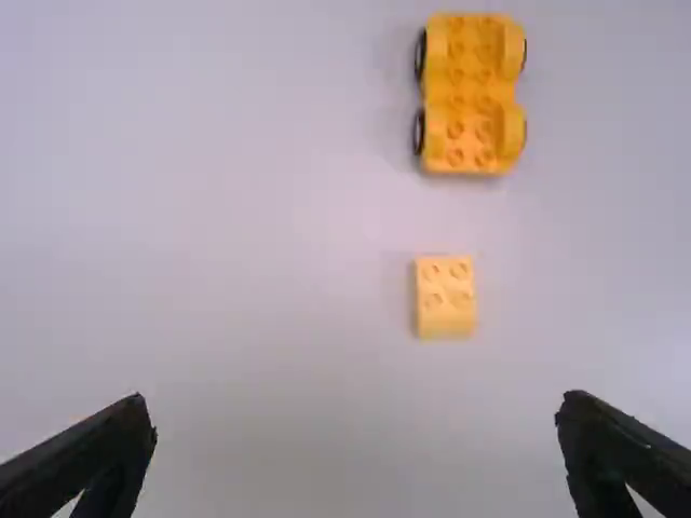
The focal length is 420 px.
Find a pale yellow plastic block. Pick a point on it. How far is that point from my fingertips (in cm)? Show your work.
Where the fingertips would meet: pixel (356, 416), depth ≈ 9.5 cm
Pale yellow plastic block: pixel (445, 285), depth ≈ 24.3 cm
Ahead = object depth - fingertip depth = 24.3 - 9.5 = 14.8 cm
Right of the fingertips ≈ 5.2 cm
Down from the fingertips ≈ -2.2 cm
Straight-line distance = √(ahead² + right² + down²) = √(14.8² + 5.2² + (-2.2)²) = 15.8 cm
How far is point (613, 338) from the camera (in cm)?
25.7
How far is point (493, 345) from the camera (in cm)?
25.5
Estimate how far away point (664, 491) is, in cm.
6.4
